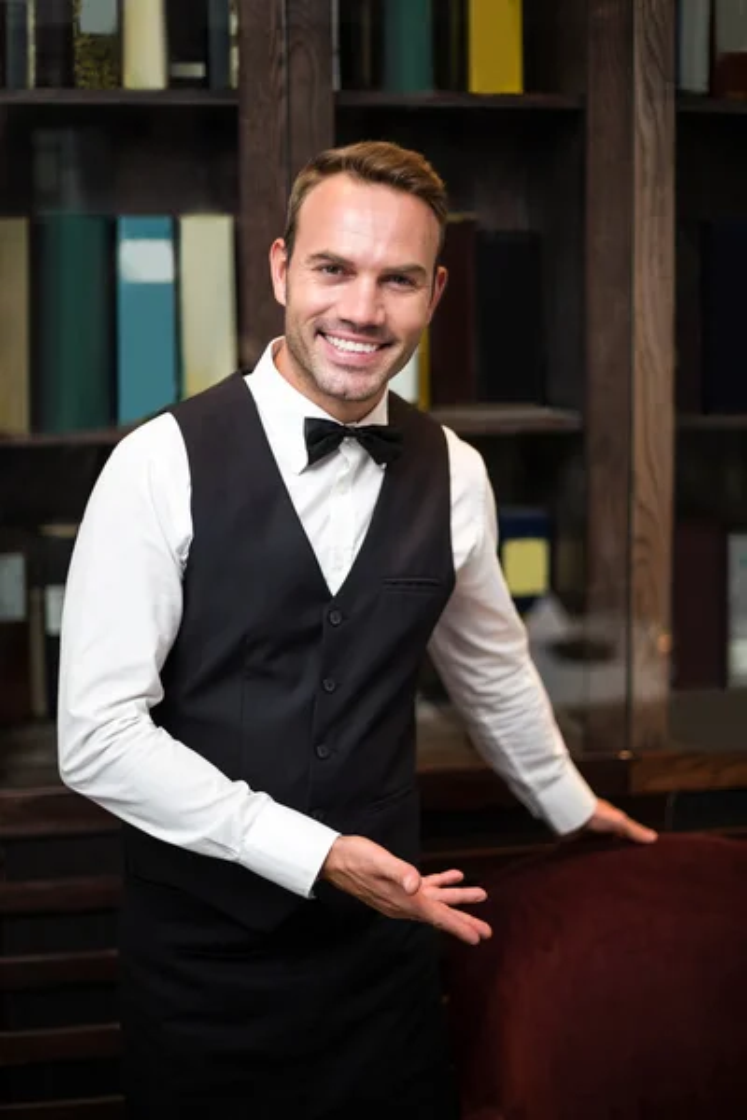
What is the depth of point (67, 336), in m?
2.43
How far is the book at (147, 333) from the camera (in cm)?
244.3
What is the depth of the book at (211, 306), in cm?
243.8
